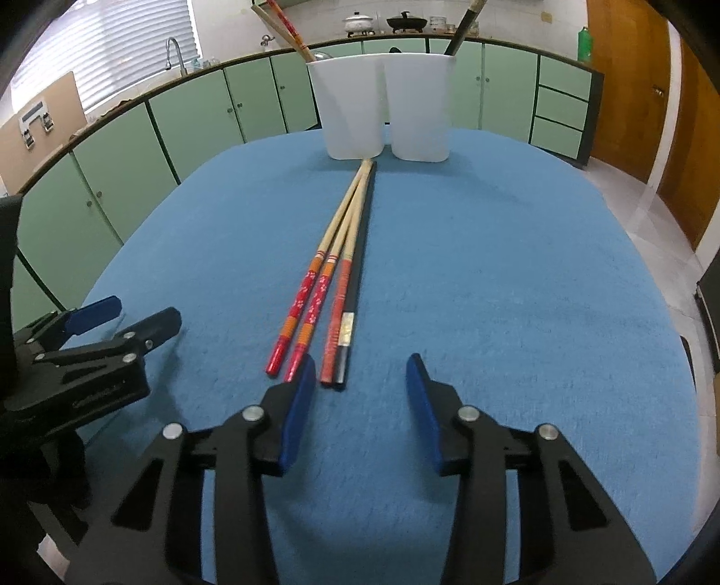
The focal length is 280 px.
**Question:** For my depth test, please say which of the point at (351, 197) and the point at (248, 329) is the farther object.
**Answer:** the point at (351, 197)

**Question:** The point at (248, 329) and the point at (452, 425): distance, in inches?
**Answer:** approx. 5.0 inches

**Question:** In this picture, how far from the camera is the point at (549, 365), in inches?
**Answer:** approx. 4.6 inches

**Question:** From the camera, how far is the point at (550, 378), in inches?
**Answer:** approx. 4.4 inches

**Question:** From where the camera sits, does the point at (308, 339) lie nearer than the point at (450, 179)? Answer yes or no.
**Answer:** yes

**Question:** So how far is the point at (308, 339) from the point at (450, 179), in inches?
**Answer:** approx. 8.0 inches

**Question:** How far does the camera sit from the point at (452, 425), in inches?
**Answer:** approx. 2.8 inches

